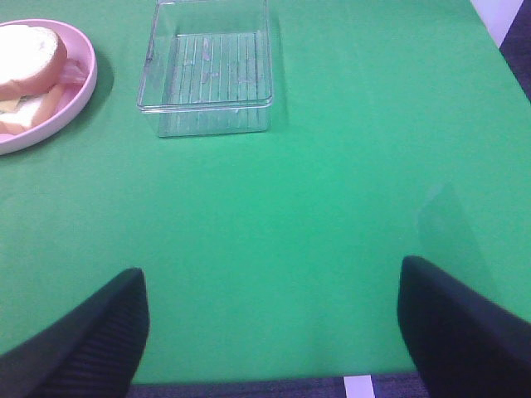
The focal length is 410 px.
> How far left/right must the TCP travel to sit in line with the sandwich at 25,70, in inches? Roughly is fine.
left: 9
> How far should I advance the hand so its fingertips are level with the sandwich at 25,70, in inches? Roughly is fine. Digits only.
13
